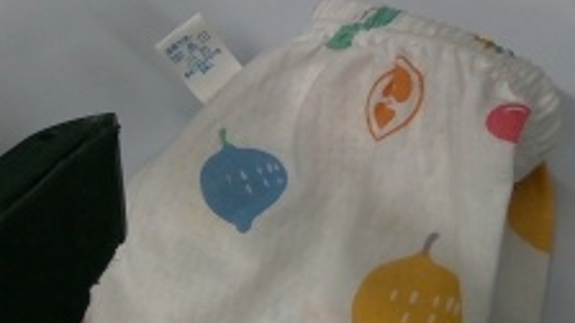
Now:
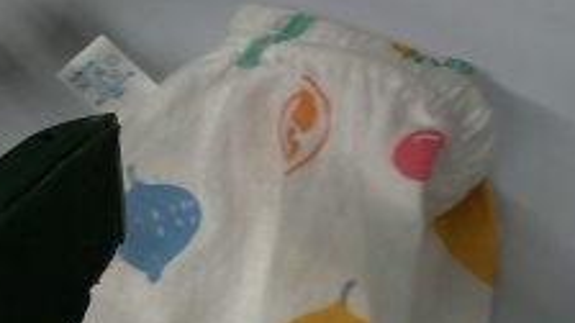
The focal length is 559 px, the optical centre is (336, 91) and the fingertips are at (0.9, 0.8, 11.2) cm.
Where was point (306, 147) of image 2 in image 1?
[401, 115]
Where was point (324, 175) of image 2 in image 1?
[417, 139]
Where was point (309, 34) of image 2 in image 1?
[397, 23]
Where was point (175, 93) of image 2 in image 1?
[268, 68]
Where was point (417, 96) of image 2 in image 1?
[502, 76]
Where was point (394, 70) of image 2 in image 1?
[481, 55]
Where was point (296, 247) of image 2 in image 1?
[386, 202]
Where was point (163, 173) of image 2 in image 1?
[251, 138]
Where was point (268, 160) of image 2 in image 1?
[353, 130]
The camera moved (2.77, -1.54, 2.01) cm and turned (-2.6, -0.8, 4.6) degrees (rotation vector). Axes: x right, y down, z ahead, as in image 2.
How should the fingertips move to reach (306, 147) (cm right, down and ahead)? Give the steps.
Match in image 1: (401, 115)
Lens distortion: small
Without the rotation = (401, 115) rotated by (2.6, 0.8, -4.6) degrees = (410, 84)
Shift in x = 410 - 306 = 104 px
Pixels from centre = 410 - 336 = 74 px
Depth = (focal length · move right - pixels from centre · move ahead) / shift = (559 · 2.77 - 74 · 2.01) / 104 = (1548.43 - 148.74) / 104 = 1399.69 / 104 = 13.5 cm
Right of the camera = (x - centre x) · depth / focal length = (306 - 336) · 13.5 / 559 = -0.7 cm
Down from the camera = (y - centre y) · depth / focal length = (147 - 91) · 13.5 / 559 = 1.4 cm
From the fingertips = (right, down, depth) - fingertips = (-0.7, 1.4, 13.5) - (0.9, 0.8, 11.2) = (-1.6, 0.6, 2.3) cm
Between the fingers? no
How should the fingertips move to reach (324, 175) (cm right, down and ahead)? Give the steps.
Match in image 1: (417, 139)
Lens distortion: small
Without the rotation = (417, 139) rotated by (2.6, 0.8, -4.6) degrees = (427, 107)
Shift in x = 427 - 324 = 103 px
Pixels from centre = 427 - 336 = 91 px
Depth = (focal length · move right - pixels from centre · move ahead) / shift = (559 · 2.77 - 91 · 2.01) / 103 = (1548.43 - 182.91) / 103 = 1365.52 / 103 = 13.3 cm
Right of the camera = (x - centre x) · depth / focal length = (324 - 336) · 13.3 / 559 = -0.3 cm
Down from the camera = (y - centre y) · depth / focal length = (175 - 91) · 13.3 / 559 = 2.0 cm
From the fingertips = (right, down, depth) - fingertips = (-0.3, 2.0, 13.3) - (0.9, 0.8, 11.2) = (-1.2, 1.2, 2.1) cm
Between the fingers? no
